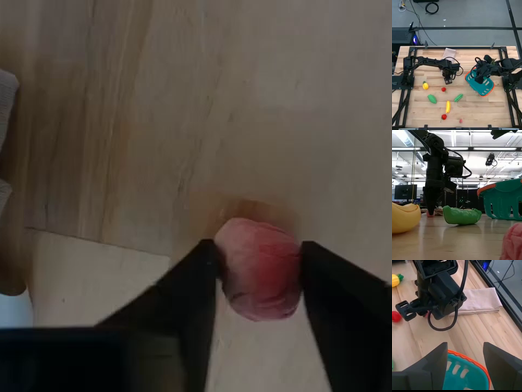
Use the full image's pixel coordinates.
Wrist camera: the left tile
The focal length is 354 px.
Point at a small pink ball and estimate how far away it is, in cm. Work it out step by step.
Location: (256, 267)
Edge pixels: (256, 221), (256, 320)
Size in the image = 320 - 221 = 99 px
True size ≈ 2.9 cm
Depth = focal length · true size / size in the image = 354 · 2.9 / 99 = 10.4 cm
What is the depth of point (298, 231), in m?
0.12
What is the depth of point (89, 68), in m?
0.09
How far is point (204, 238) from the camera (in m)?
0.11
